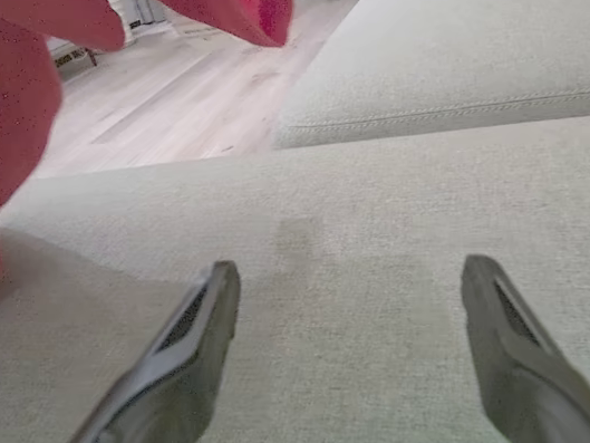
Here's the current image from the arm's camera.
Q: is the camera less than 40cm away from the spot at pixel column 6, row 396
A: Yes.
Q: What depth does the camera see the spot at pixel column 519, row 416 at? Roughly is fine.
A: Approximately 8cm.
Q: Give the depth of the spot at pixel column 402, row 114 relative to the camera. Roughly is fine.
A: Approximately 57cm.
